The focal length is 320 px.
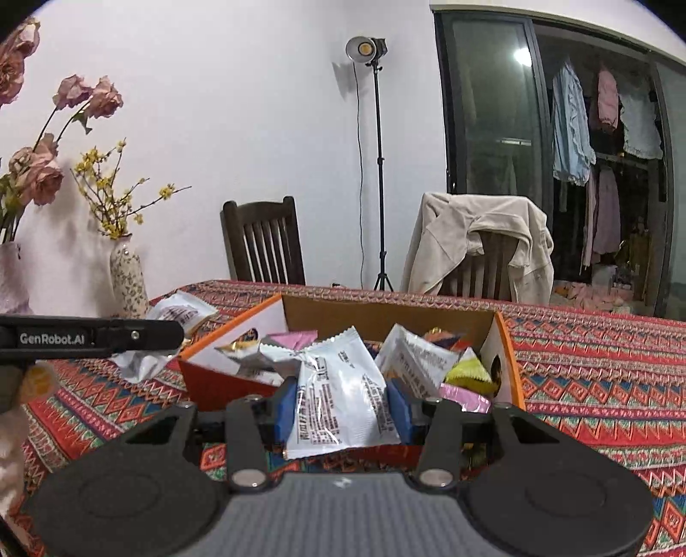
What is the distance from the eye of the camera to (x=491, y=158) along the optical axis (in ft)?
5.600

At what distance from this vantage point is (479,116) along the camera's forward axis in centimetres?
161.6

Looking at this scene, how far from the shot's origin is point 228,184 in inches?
36.99

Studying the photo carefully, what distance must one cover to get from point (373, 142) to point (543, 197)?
3.606 feet

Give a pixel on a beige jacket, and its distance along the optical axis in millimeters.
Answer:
(476,240), 1097 millimeters

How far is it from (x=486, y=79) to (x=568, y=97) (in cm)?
83.4

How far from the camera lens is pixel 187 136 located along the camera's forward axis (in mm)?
741

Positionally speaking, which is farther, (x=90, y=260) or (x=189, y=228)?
(x=189, y=228)

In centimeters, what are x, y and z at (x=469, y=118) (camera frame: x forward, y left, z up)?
(163.6, -79.2, 120.8)

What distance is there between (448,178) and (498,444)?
1977 mm

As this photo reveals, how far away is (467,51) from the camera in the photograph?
56.76 inches

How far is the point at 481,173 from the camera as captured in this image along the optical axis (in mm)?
1759

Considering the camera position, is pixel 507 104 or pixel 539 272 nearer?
pixel 539 272

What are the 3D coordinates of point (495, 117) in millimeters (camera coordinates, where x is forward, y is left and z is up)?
(1588, -961, 1224)

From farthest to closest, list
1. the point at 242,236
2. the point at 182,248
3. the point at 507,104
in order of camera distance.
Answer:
the point at 507,104, the point at 242,236, the point at 182,248

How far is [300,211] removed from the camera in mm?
1350

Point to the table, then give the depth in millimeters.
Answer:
(600, 373), 338 millimeters

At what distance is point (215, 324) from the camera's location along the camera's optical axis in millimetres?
572

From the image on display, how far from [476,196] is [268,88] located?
0.924m
